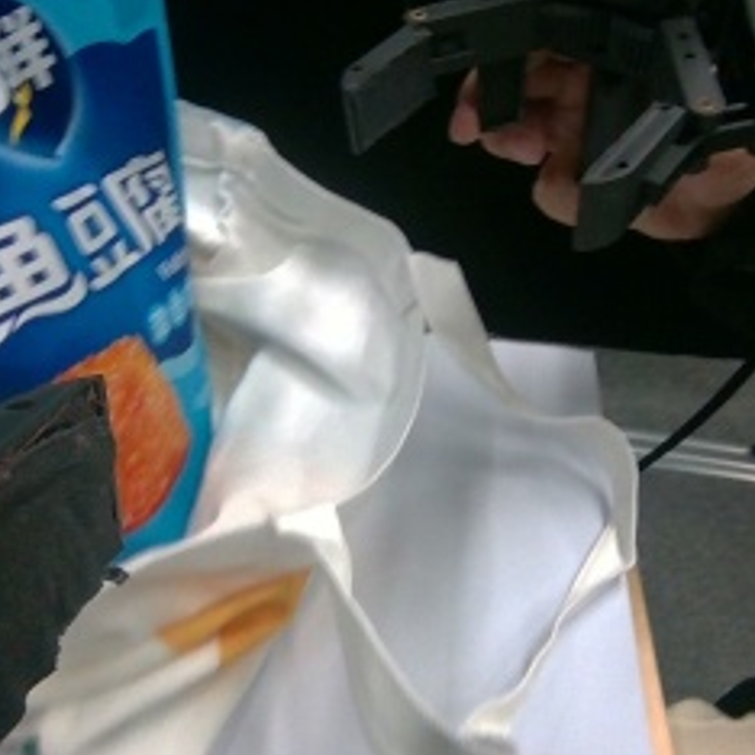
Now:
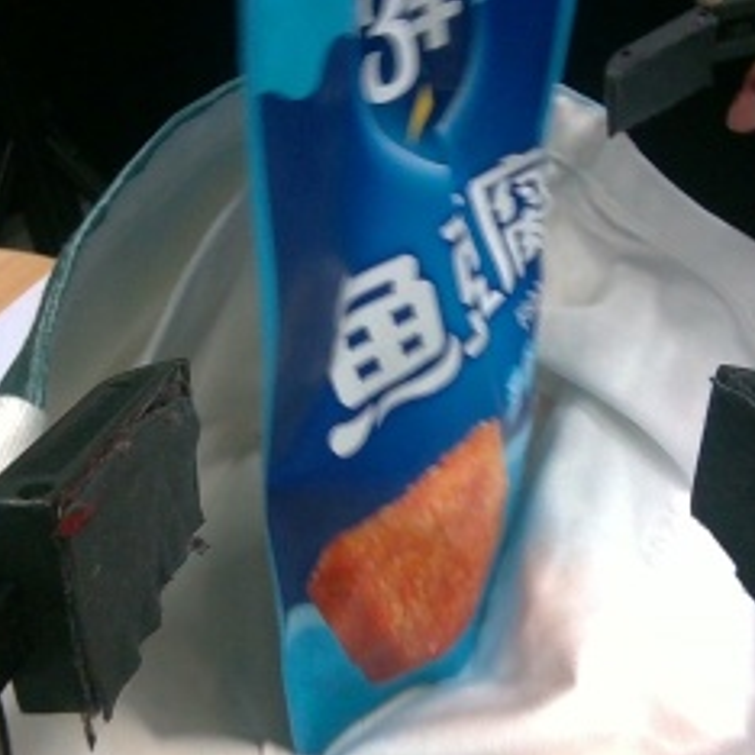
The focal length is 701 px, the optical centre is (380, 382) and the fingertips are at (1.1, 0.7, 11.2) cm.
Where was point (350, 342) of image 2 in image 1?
out of view
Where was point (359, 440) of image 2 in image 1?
out of view
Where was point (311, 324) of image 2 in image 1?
out of view
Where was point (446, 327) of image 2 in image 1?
[69, 266]
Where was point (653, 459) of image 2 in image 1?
[321, 384]
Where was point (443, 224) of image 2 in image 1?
[55, 198]
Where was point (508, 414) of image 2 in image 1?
[154, 335]
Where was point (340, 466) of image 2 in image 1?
out of view
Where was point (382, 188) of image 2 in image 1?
out of view
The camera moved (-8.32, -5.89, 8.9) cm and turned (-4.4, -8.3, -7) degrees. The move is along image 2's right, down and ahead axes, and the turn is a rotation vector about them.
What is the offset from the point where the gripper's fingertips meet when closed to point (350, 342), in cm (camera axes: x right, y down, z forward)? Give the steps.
Match in image 1: out of view, so can't triangulate
Depth ≈ 14.8 cm
Right of the camera = (x - centre x) * depth / focal length = (350 - 380) * 14.8 / 701 = -0.6 cm
Down from the camera = (y - centre y) * depth / focal length = (342 - 382) * 14.8 / 701 = -0.8 cm
Offset = (right, down, depth) - fingertips = (-0.6, -0.8, 14.8) - (1.1, 0.7, 11.2) = (-1.7, -1.5, 3.6) cm
Between the fingers? no
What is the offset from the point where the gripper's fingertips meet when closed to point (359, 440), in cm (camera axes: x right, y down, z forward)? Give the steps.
Match in image 1: out of view, so can't triangulate
Depth ≈ 15.5 cm
Right of the camera = (x - centre x) * depth / focal length = (359 - 380) * 15.5 / 701 = -0.5 cm
Down from the camera = (y - centre y) * depth / focal length = (440 - 382) * 15.5 / 701 = 1.3 cm
Offset = (right, down, depth) - fingertips = (-0.5, 1.3, 15.5) - (1.1, 0.7, 11.2) = (-1.6, 0.6, 4.3) cm
Between the fingers? no
